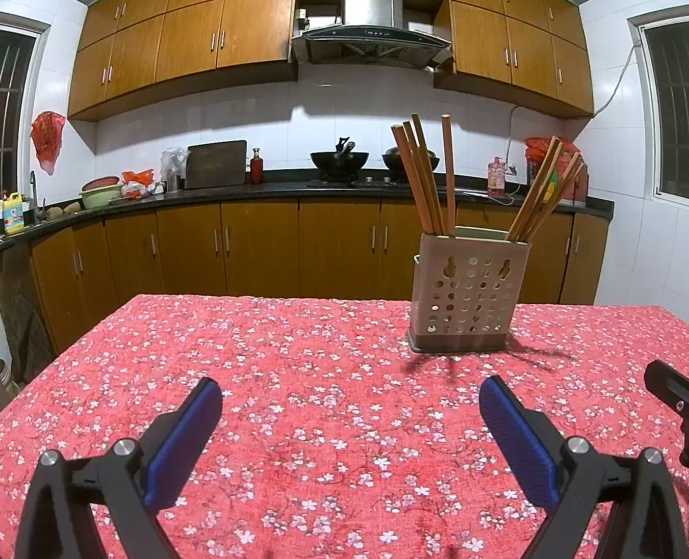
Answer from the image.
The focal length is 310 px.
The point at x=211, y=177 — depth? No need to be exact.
71 in.
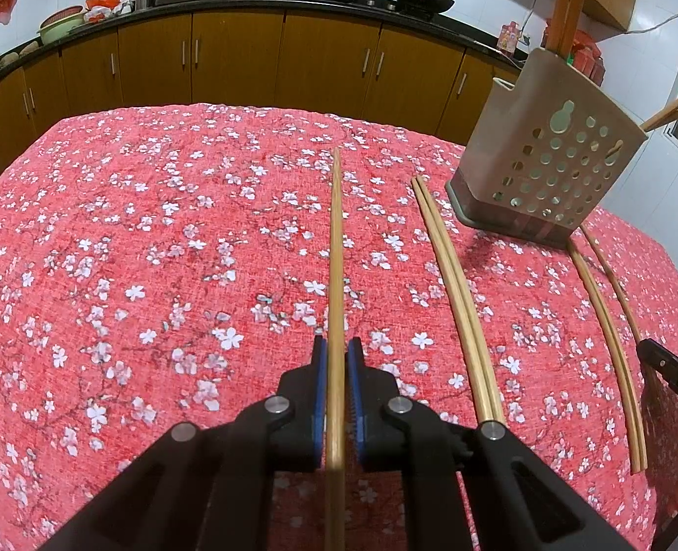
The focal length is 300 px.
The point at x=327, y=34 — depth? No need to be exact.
35 in.
